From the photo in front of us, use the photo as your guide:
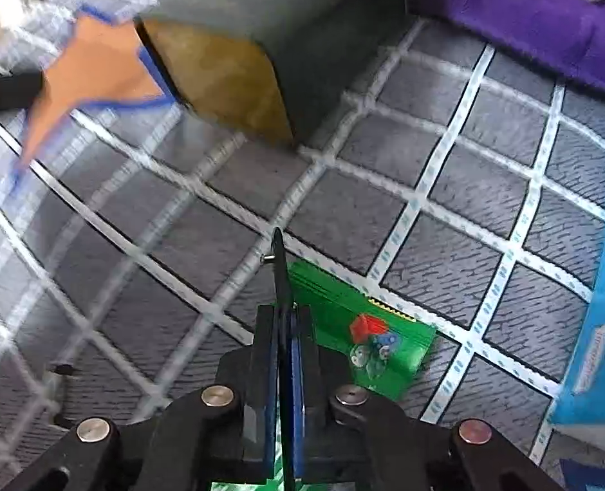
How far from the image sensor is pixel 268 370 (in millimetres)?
86

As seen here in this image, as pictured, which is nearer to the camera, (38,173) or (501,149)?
(501,149)

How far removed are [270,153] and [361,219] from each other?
5.1 centimetres

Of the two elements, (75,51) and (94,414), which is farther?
(75,51)

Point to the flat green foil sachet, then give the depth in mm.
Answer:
(372, 338), 130 mm

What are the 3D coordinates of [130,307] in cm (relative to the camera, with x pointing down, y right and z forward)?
(2.6, -6.9, 14.9)

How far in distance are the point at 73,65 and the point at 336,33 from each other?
20.2 cm

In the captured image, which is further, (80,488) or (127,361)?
(127,361)

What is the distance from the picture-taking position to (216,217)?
0.527 feet

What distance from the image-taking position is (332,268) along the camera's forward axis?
0.477 feet

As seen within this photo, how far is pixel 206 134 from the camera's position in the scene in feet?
0.59

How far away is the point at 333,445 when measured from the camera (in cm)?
6.9

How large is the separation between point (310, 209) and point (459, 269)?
62 millimetres

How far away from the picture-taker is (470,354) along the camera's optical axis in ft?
0.41

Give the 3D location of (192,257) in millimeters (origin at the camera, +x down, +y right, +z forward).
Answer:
(5, -44, 155)

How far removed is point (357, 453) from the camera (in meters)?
0.07

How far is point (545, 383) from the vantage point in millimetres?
115

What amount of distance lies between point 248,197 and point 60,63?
20.9 centimetres
